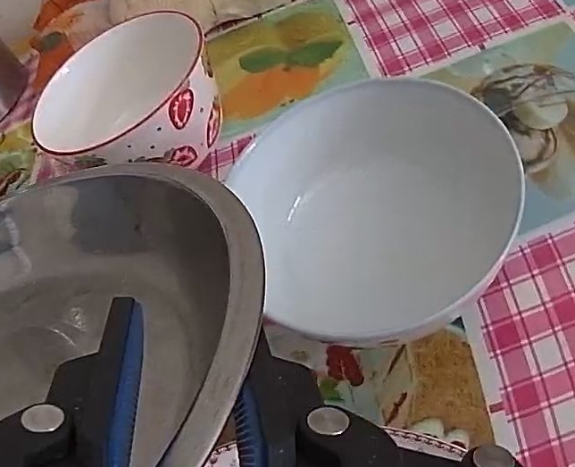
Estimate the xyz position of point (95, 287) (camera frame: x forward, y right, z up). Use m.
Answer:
(0.183, -0.066, -0.020)

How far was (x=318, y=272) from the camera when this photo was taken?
217 mm

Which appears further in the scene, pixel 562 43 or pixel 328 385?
pixel 562 43

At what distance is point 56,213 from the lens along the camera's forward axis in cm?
19.6

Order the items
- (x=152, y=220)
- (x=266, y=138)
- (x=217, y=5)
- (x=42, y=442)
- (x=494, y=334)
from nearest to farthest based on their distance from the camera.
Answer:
(x=42, y=442) → (x=152, y=220) → (x=494, y=334) → (x=266, y=138) → (x=217, y=5)

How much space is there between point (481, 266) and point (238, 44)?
0.863 feet

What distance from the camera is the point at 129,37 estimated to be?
0.33 meters

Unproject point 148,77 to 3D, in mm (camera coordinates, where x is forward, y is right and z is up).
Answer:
(340, -89, 102)

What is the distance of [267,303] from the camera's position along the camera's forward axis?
185 millimetres

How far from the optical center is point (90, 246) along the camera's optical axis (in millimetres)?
190

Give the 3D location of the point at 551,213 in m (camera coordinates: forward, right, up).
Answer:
(0.221, 0.117, 0.006)

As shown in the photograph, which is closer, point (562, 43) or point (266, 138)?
point (266, 138)

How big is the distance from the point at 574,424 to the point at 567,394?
12mm

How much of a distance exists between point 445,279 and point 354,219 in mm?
49

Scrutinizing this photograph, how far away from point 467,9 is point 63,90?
260 mm

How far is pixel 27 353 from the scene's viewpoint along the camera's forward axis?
17.1 centimetres

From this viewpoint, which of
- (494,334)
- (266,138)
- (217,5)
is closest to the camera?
(494,334)

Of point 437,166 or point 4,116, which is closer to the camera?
point 437,166

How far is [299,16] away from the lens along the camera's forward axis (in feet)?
1.19

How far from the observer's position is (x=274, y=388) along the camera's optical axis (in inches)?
3.69

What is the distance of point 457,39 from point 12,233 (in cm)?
25.9

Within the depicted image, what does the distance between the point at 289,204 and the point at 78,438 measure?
165mm

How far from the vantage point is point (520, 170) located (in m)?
0.17
